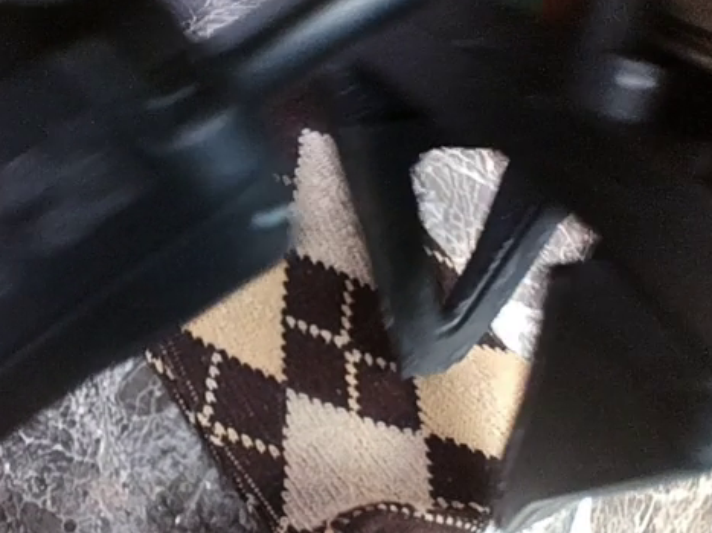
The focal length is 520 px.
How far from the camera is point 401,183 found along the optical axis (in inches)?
3.29

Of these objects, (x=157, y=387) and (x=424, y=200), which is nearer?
(x=157, y=387)

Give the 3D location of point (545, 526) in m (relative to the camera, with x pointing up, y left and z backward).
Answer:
(-0.076, -0.056, -0.134)

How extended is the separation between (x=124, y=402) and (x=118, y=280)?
0.102m

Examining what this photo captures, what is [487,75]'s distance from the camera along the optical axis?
0.044 m

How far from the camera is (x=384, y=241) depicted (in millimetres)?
90

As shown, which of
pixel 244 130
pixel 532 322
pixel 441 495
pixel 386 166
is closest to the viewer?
pixel 244 130

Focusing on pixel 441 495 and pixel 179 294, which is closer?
pixel 179 294

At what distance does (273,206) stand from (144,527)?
11.0 centimetres

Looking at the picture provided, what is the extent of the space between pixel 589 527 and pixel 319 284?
112 millimetres

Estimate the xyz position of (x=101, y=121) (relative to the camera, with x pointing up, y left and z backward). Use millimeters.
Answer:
(8, 14, -26)

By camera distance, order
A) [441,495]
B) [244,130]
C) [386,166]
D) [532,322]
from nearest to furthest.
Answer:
[244,130]
[386,166]
[441,495]
[532,322]

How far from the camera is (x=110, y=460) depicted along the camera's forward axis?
0.368 ft

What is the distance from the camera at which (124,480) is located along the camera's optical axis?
0.111 metres

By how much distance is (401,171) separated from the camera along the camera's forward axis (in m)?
0.082

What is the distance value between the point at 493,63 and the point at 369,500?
9.9cm

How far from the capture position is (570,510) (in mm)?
137

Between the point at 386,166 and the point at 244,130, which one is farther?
the point at 386,166

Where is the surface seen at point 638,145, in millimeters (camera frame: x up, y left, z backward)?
(9, -21, -34)

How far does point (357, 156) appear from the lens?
0.079 meters

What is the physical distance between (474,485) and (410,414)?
0.023 meters

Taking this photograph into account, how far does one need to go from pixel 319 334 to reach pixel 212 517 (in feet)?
0.176

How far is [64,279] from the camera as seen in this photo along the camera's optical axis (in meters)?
0.028
